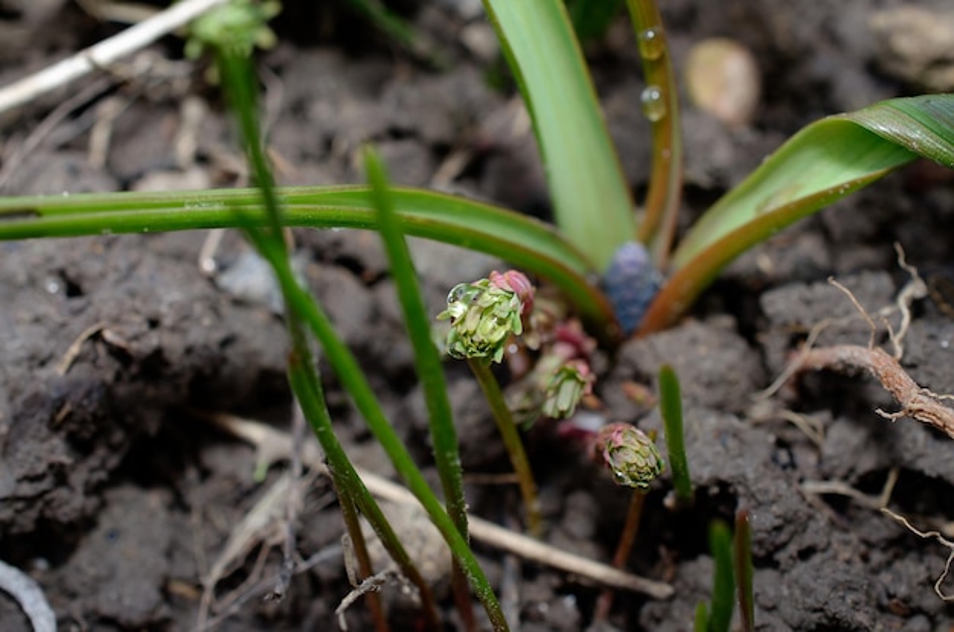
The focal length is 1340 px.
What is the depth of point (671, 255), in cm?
27.9
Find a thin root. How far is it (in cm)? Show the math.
Position in the image: (477, 524)
Opposite edges: (208, 414), (665, 597)
Size in pixels = √((665 - 208)² + (597 - 414)²) = 492 px
Real size ≈ 9.3 cm
Distance from the camera = focal length × real size / size in pixels = 1340 × 9.3 / 492 = 25.3 cm
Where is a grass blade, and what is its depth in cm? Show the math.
Position in the image: (675, 433)
Opposite edges: (665, 364), (685, 503)
Size in pixels = √((685 - 665)² + (503 - 364)²) = 140 px
Real size ≈ 2.2 cm
Distance from the camera = focal length × real size / size in pixels = 1340 × 2.2 / 140 = 21.1 cm
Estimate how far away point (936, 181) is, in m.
0.29
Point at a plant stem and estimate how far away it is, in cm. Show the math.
Position in the image: (509, 442)
Opposite edges: (479, 358), (541, 532)
Size in pixels = √((541 - 479)² + (532 - 358)²) = 185 px
Real size ≈ 3.2 cm
Distance from the camera = focal length × real size / size in pixels = 1340 × 3.2 / 185 = 23.2 cm
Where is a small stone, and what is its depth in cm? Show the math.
Position in the image: (724, 79)
Opposite edges: (704, 40), (747, 124)
Size in pixels = √((747 - 704)² + (124 - 40)²) = 94 px
Real size ≈ 2.1 cm
Distance from the camera = focal length × real size / size in pixels = 1340 × 2.1 / 94 = 29.9 cm
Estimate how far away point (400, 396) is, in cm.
27.6
